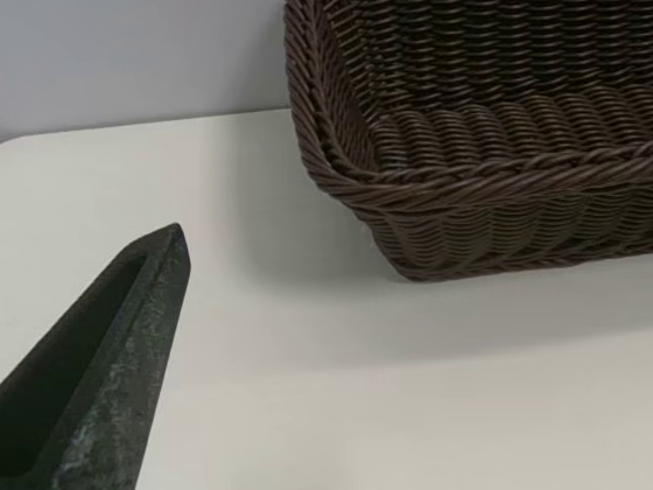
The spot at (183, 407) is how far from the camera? 14.2 inches
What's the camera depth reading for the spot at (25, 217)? 18.3 inches
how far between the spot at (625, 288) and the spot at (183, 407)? 8.9 inches
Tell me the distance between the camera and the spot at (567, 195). 12.2 inches
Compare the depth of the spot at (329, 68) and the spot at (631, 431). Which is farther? the spot at (329, 68)
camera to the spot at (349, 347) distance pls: 14.6 inches
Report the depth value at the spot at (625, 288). 14.6 inches
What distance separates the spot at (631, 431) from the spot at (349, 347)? 5.4 inches
